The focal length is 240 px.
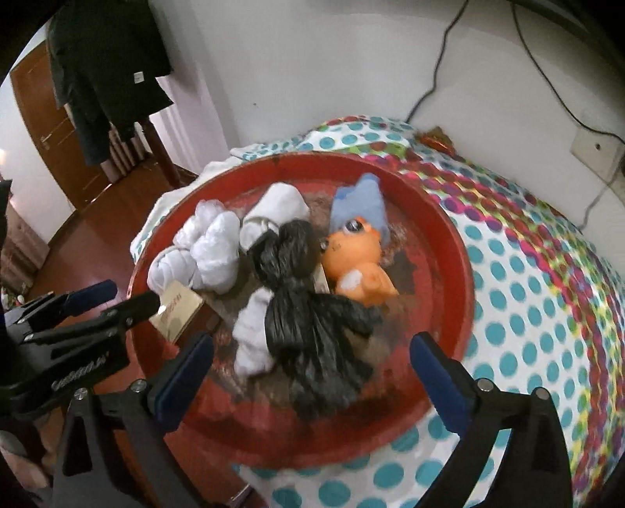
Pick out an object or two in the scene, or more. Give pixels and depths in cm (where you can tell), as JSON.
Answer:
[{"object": "gold box", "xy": [178, 310], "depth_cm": 16.6}, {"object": "tied black bag", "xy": [308, 315], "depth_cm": 14.2}, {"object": "dotted cloth", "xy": [547, 312]}, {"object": "round red tray", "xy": [438, 242], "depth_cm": 21.0}, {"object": "orange toy", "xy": [358, 262], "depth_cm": 17.8}]

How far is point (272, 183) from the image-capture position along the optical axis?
30.6 centimetres

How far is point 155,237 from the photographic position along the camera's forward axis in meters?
0.231

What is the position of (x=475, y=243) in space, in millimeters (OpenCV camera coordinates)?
(186, -25, 228)

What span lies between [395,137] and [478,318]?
0.949ft

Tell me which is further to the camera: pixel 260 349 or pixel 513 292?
pixel 513 292

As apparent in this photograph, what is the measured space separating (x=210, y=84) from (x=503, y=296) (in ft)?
3.105

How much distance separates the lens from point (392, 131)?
33.4 cm

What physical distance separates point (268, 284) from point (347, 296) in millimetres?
58

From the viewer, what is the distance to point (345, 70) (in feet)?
1.144

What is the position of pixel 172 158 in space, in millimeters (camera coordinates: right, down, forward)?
(-1036, -791, 1439)

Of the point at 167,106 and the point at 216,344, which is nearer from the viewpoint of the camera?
the point at 216,344

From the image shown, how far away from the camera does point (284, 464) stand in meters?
0.107

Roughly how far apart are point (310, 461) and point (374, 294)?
12.0 cm

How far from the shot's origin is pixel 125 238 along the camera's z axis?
1.262 meters

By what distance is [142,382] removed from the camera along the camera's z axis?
0.062 m

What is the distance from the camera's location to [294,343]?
0.431ft

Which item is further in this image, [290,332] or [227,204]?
[227,204]
